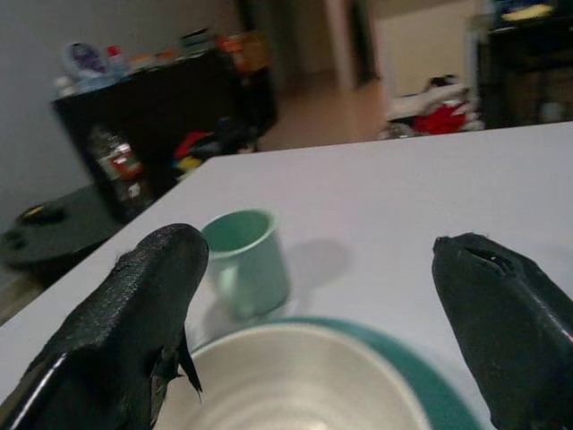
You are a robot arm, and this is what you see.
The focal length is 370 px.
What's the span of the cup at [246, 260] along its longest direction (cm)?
Roughly 10cm at its longest.
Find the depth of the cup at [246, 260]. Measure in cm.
About 29cm from the camera.
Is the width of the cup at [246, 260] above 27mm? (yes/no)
yes
